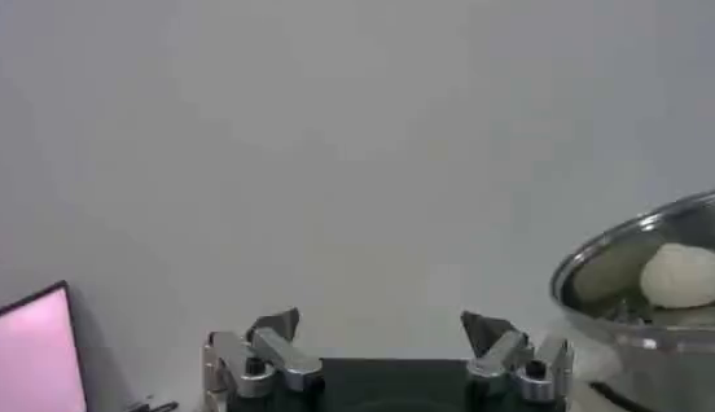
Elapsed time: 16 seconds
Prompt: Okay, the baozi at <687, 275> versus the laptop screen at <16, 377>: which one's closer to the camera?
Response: The baozi

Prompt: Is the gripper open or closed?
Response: The gripper is open, with its two fingers spread apart.

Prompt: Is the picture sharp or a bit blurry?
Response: The picture is a bit blurry, with soft detail.

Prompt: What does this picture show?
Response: A two-fingered gripper is over a plain grey-white surface, with a metal pot or bowl holding a rounded whitish item on the right and part of a glowing pink panel with a dark edge on the left.

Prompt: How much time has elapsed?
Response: 16 seconds

